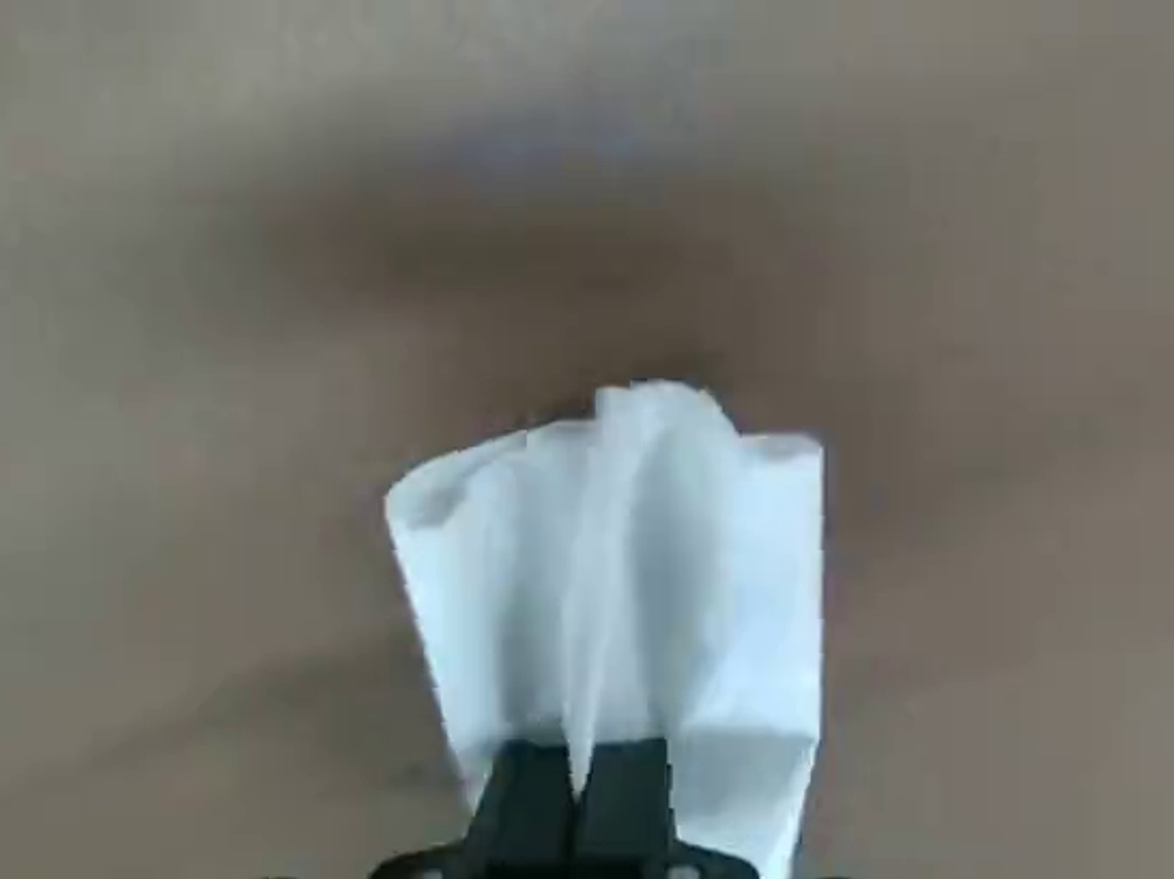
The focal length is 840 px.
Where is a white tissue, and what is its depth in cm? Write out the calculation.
Position in the image: (613, 570)
Edge pixels: (423, 638), (820, 642)
Apparent size = √((820 − 423)² + (642 − 638)²) = 397 px
Physical size ≈ 7.1 cm
Distance = focal length × physical size / apparent size = 840 × 7.1 / 397 = 15.0 cm
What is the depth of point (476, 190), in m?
0.126
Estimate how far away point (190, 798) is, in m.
0.165
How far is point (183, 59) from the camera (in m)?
0.115
